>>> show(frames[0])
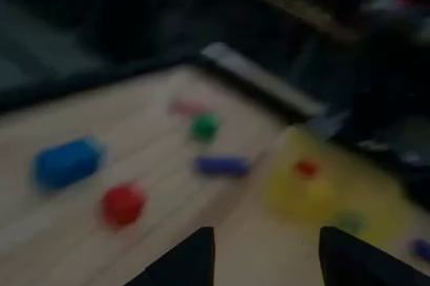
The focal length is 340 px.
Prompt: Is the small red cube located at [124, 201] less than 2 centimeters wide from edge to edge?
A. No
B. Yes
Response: A.

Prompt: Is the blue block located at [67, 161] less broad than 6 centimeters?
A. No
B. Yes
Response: B.

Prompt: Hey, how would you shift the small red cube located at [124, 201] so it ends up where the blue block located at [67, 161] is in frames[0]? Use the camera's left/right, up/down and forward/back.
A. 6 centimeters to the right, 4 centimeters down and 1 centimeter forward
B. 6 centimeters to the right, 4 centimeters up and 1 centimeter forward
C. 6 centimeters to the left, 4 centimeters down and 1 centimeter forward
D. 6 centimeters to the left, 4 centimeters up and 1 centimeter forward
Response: D.

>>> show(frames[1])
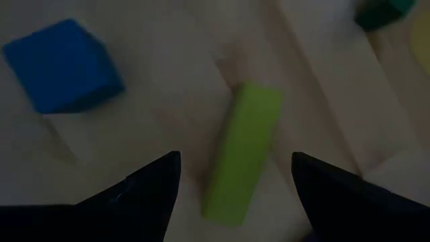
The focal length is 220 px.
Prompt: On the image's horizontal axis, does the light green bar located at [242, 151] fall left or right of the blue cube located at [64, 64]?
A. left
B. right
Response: B.

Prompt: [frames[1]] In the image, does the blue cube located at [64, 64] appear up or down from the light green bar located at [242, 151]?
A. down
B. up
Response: B.

